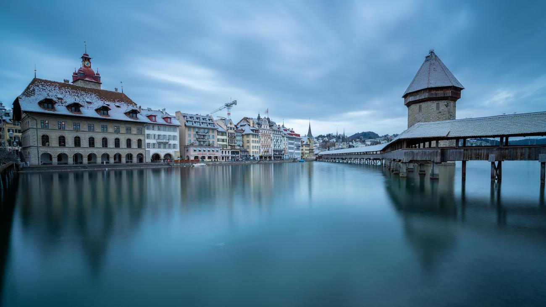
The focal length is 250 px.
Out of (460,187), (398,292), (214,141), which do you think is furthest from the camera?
(214,141)

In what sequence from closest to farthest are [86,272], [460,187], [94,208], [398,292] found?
1. [398,292]
2. [86,272]
3. [94,208]
4. [460,187]

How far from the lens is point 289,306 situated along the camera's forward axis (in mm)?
4609

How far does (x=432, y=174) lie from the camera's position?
23.9 metres

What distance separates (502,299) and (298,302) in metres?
3.86

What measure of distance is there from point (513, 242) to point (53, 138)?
2066 inches

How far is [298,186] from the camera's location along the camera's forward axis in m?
22.0

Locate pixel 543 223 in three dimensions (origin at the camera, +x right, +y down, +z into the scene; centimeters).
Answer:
(1058, 273, 993)

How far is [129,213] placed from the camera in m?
11.5

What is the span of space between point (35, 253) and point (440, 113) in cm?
4892

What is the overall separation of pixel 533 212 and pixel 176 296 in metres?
15.3

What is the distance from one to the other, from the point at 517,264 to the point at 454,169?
41767 millimetres

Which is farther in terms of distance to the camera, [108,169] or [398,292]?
[108,169]

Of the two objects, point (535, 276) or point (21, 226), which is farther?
point (21, 226)

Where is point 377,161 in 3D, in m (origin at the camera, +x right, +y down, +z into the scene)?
(30.74, 2.23, 74.75)

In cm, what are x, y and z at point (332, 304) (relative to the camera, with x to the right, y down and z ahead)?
(110, 279, 468)

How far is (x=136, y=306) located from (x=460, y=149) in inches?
932

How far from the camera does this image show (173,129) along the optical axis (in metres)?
56.2

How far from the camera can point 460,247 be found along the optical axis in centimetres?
743

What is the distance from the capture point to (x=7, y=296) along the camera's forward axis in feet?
16.3

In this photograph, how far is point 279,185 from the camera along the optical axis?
868 inches

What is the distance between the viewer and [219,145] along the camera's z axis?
2793 inches

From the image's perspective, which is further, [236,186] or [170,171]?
[170,171]
